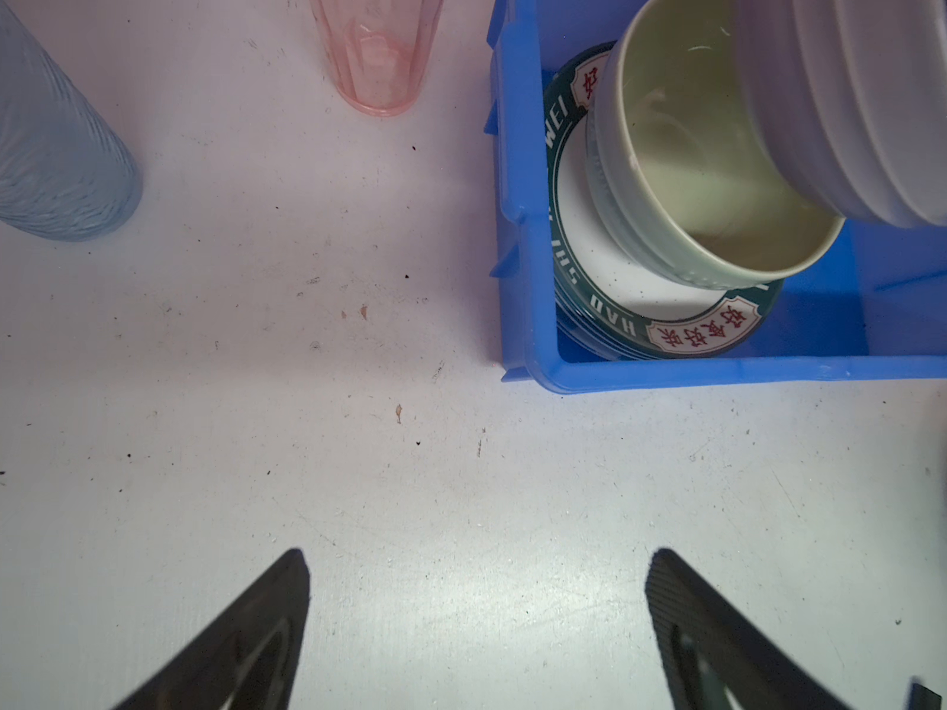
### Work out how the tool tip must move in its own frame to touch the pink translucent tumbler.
50mm to the left, 131mm up and 187mm forward

